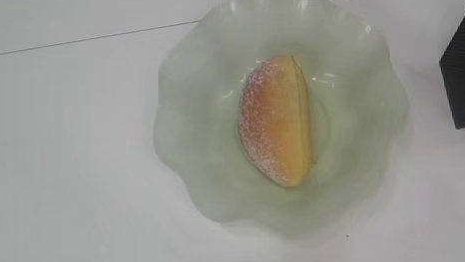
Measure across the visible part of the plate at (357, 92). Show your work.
True span: about 21.1 cm
Opposite edges: (159, 101), (401, 123)
Apparent span = sqrt((401 - 159)^2 + (123 - 101)^2) = 243 px
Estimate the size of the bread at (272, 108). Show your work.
True span: about 10.9 cm
Opposite edges: (269, 59), (279, 184)
Apparent span = sqrt((279 - 269)^2 + (184 - 59)^2) = 125 px
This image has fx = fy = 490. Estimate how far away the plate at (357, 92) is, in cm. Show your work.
Distance = focal length * true span / apparent span = 490 * 21.1 / 243 = 42.5 cm
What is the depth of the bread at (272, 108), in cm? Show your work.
Distance = focal length * true span / apparent span = 490 * 10.9 / 125 = 42.7 cm
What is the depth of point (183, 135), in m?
0.440
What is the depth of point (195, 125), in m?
0.453
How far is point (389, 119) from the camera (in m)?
0.427
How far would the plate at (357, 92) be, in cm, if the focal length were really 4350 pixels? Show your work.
Distance = focal length * true span / apparent span = 4350 * 21.1 / 243 = 377.7 cm
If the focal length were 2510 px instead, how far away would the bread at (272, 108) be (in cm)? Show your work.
Distance = focal length * true span / apparent span = 2510 * 10.9 / 125 = 218.9 cm
